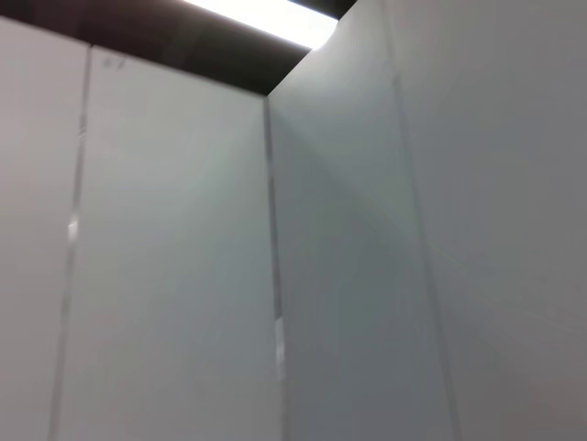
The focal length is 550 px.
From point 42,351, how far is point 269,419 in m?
0.43

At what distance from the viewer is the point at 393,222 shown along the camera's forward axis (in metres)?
0.89

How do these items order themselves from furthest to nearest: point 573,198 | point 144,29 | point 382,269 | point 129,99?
point 144,29 > point 129,99 > point 382,269 > point 573,198

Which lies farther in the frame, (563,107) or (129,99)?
(129,99)

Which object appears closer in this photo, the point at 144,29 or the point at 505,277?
the point at 505,277

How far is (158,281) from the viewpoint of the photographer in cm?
104.1

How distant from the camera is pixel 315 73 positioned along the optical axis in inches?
46.57

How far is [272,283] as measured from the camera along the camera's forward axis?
1185 mm

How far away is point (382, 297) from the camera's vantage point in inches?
34.87

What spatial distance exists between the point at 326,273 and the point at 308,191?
0.19 m

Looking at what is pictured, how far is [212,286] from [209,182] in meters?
0.23

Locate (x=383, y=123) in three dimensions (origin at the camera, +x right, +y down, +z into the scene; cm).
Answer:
(14.4, -16.8, 95.1)

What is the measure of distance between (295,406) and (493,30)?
71.8 cm

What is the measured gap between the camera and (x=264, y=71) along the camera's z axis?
2.92 meters

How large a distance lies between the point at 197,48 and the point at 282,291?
194.8 cm

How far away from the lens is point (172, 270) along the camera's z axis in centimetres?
106.7

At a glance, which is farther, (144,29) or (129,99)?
(144,29)

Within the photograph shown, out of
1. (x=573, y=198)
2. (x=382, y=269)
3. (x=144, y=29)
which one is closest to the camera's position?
(x=573, y=198)

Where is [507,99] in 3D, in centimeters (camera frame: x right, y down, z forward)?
(27.3, -16.0, 73.5)

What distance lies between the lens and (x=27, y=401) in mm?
848

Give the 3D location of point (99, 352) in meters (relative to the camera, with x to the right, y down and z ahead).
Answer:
(-0.334, 0.218, 0.935)

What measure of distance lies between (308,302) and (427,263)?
32.1 centimetres

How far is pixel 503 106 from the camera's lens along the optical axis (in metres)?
0.74
